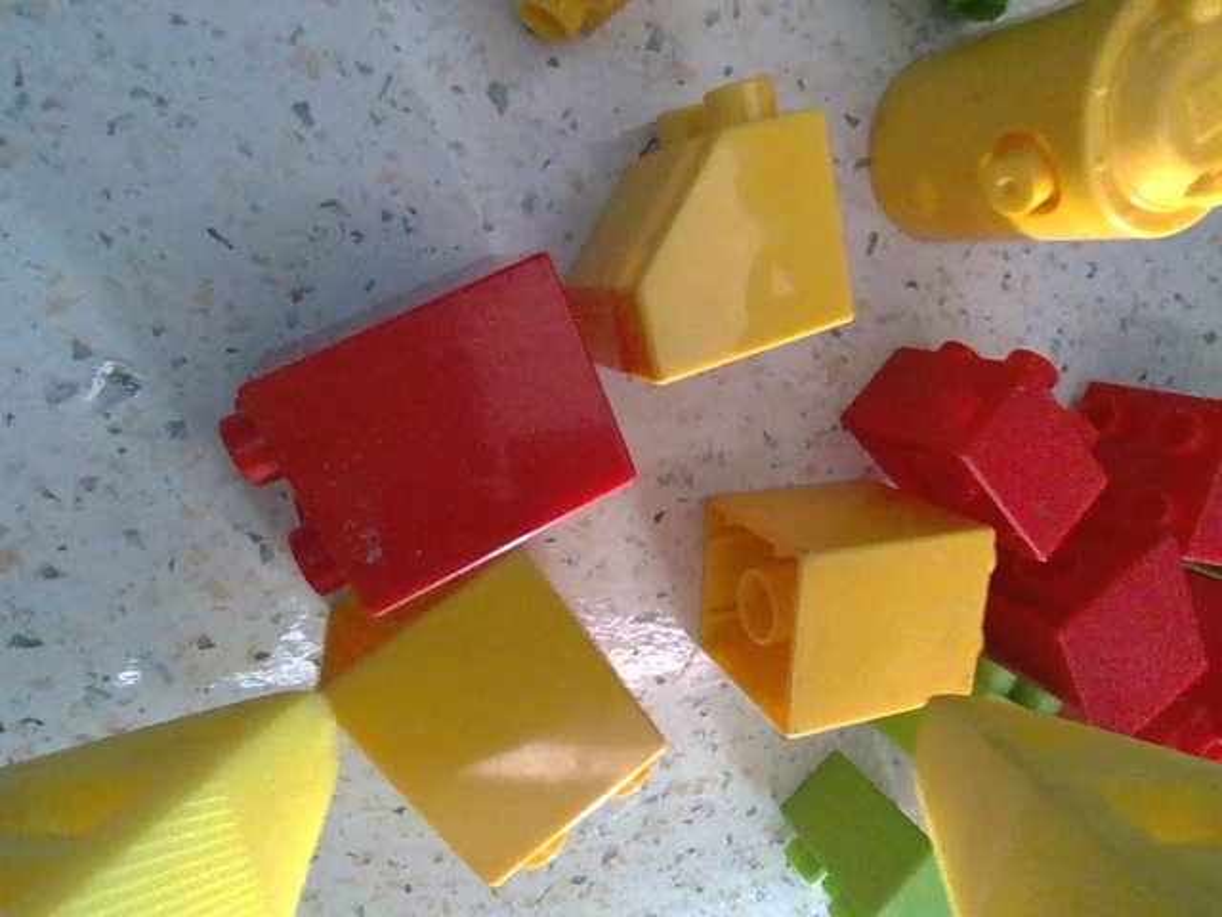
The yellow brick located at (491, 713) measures 0.03 m across.
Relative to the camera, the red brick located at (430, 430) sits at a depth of 0.09 m.
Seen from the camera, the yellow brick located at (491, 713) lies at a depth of 0.10 m.
